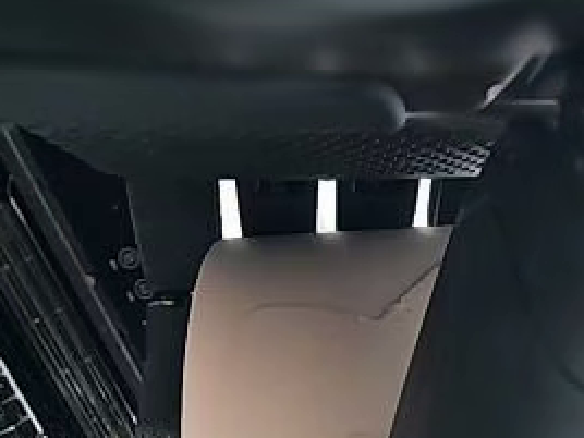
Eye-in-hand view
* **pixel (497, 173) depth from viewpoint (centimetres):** 7
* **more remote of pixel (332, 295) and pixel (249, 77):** pixel (332, 295)
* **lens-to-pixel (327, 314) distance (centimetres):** 10
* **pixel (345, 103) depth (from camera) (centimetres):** 6
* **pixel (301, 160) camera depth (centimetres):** 9
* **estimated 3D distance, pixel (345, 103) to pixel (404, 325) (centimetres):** 4
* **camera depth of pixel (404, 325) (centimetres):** 10
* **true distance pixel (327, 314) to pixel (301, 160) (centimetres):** 3
